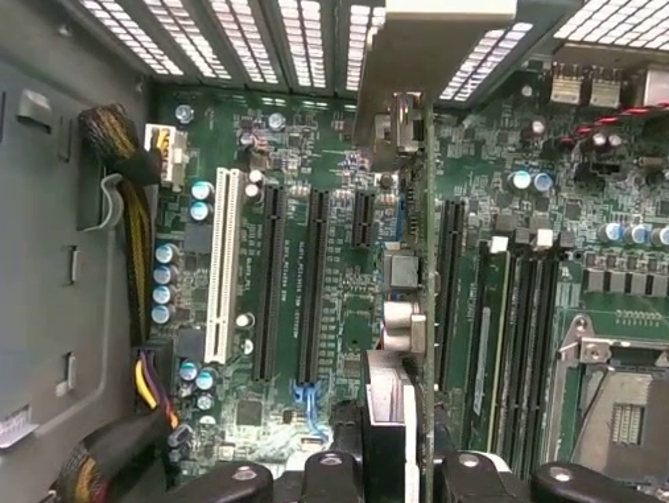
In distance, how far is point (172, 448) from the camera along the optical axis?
236 mm

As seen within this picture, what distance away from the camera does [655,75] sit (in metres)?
0.212

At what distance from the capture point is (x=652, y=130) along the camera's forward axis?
0.232 meters

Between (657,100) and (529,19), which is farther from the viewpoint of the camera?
(657,100)

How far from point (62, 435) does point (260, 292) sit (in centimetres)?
9.4

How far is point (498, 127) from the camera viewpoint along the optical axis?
0.241 metres

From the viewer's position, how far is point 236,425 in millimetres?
243

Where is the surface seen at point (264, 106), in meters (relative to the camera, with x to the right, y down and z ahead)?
(-0.032, -0.066, 0.242)

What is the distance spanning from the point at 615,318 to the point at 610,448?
0.207 ft

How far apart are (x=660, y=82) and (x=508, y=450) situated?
17.7 cm

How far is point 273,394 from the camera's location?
24.3cm

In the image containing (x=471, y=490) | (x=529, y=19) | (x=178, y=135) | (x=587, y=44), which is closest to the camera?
(x=471, y=490)

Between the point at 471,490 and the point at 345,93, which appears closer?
the point at 471,490

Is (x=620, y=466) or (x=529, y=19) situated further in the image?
(x=620, y=466)

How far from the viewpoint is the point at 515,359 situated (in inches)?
9.44

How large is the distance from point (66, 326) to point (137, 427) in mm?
44

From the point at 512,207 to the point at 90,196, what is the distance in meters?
0.179

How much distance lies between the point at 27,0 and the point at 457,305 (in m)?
0.195

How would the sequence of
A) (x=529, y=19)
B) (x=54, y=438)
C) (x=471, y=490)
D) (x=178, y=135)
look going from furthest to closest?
(x=178, y=135)
(x=54, y=438)
(x=529, y=19)
(x=471, y=490)

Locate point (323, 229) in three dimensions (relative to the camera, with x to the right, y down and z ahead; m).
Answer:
(-0.005, -0.010, 0.236)

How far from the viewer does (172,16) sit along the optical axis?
0.167 meters

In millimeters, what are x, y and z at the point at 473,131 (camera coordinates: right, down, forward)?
(65, -56, 241)

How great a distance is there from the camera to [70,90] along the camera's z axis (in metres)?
0.177
